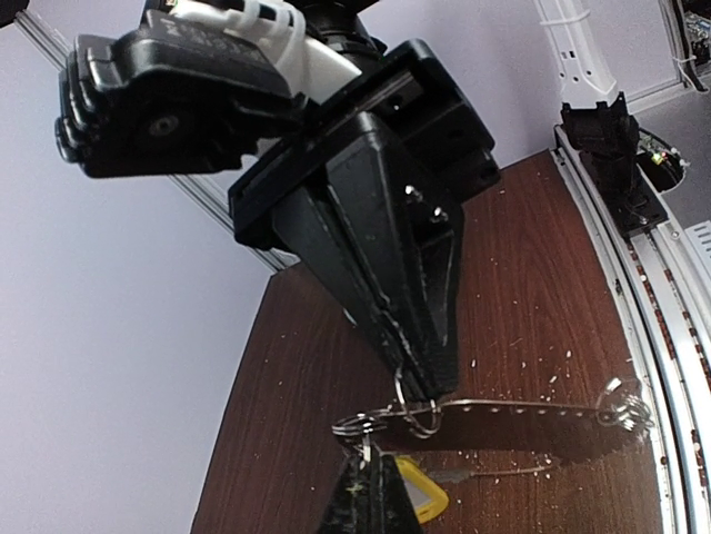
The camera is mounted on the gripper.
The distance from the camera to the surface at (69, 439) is 42.7 centimeters.
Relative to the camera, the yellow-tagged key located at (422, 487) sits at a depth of 9.8 centimeters.
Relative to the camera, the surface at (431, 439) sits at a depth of 10.4 centimeters.
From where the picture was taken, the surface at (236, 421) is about 64.7 centimeters away.
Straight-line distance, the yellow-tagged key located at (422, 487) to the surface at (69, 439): 62.2 centimeters.
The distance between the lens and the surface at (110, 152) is 6.2 centimeters.
